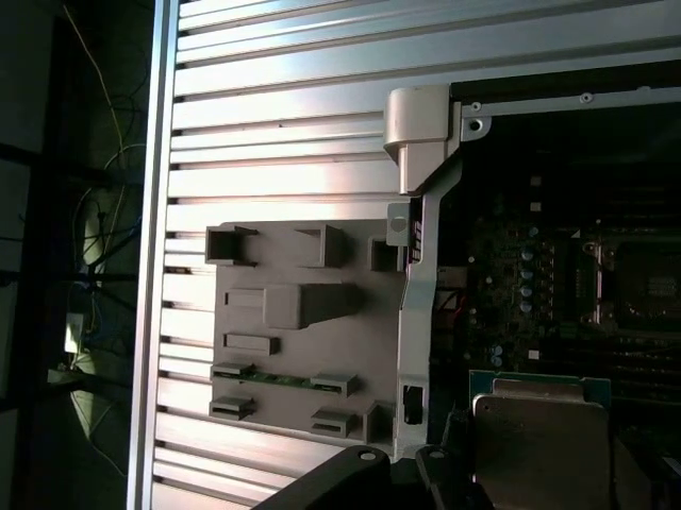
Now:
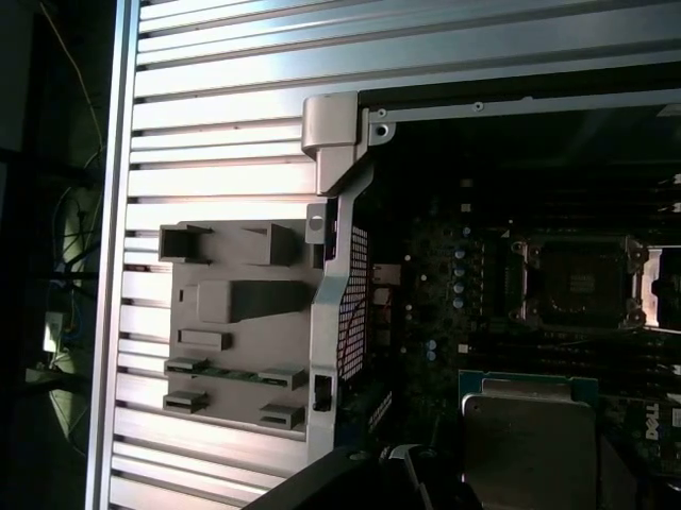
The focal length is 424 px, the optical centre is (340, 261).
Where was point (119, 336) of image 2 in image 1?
[160, 339]
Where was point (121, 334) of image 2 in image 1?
[162, 337]
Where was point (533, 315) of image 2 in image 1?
[609, 319]
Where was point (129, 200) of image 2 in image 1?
[169, 201]
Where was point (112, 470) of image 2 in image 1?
[153, 476]
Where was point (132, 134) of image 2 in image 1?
[172, 134]
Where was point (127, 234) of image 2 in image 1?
[167, 235]
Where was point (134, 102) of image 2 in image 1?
[174, 101]
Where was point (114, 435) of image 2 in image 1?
[155, 440]
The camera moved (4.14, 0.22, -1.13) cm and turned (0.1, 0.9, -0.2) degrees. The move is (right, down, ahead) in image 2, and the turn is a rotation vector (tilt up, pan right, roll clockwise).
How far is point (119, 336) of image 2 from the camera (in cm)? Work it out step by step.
In image 1: (160, 339)
Lens distortion: small
With the camera's turn undone = (160, 339) rotated by (-0.1, -0.9, 0.2) degrees = (152, 340)
Disparity in x = 152 - 119 = 33 px
Pixels from centre = 152 - 340 = -188 px
Depth = (focal length * move right - pixels from centre * move ahead) / disparity = (424 * 4.14 - (-188) * (-1.13)) / 33 = (1755.36 - 212.44) / 33 = 1542.92 / 33 = 46.8 cm
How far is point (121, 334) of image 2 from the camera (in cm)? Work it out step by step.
In image 1: (162, 337)
Lens distortion: small
With the camera's turn undone = (162, 337) rotated by (-0.1, -0.9, 0.2) degrees = (154, 338)
Disparity in x = 154 - 121 = 33 px
Pixels from centre = 154 - 340 = -186 px
Depth = (focal length * move right - pixels from centre * move ahead) / disparity = (424 * 4.14 - (-186) * (-1.13)) / 33 = (1755.36 - 210.18) / 33 = 1545.18 / 33 = 46.8 cm
